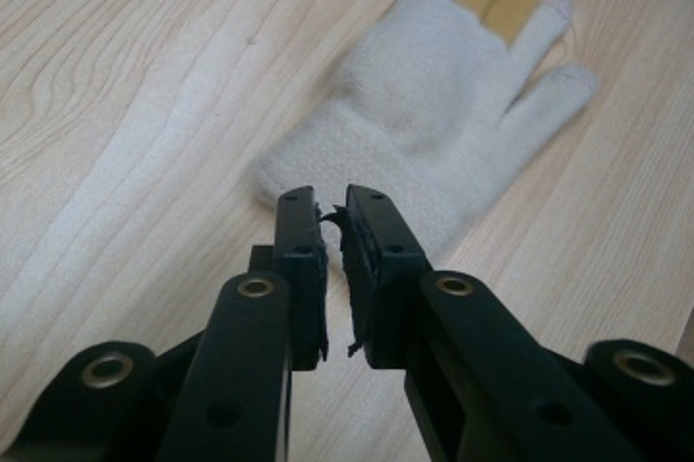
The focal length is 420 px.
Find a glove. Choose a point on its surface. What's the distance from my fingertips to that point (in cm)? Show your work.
Where the fingertips would meet: pixel (339, 237), depth ≈ 11.2 cm
Glove: pixel (428, 130), depth ≈ 18.3 cm
Ahead = object depth - fingertip depth = 18.3 - 11.2 = 7.1 cm
Right of the fingertips ≈ 4.5 cm
Down from the fingertips ≈ -4.6 cm
Distance = √(ahead² + right² + down²) = √(7.1² + 4.5² + (-4.6)²) = 9.6 cm
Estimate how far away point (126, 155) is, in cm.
16.7
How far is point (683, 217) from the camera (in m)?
0.21
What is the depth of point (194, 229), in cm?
16.4
